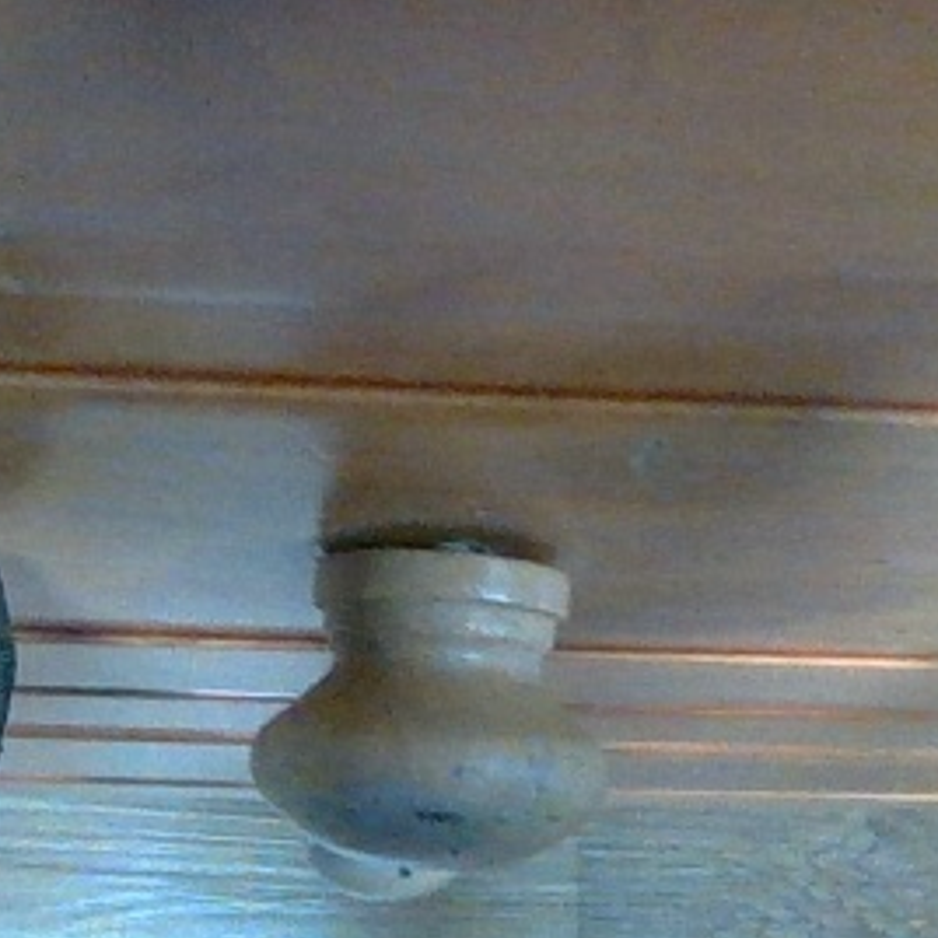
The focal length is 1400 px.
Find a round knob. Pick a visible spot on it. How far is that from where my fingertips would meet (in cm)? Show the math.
Where the fingertips would meet: at (559, 607), depth ≈ 10.0 cm
Round knob: at (421, 715), depth ≈ 9.2 cm
Forward = object depth - fingertip depth = 9.2 - 10.0 = -0.8 cm
Right of the fingertips ≈ -1.0 cm
Down from the fingertips ≈ 0.5 cm
Total distance = √(forward² + right² + down²) = √((-0.8)² + (-1.0)² + 0.5²) = 1.4 cm
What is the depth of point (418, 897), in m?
0.39
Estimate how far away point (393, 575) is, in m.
0.09
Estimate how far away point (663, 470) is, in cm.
8.6
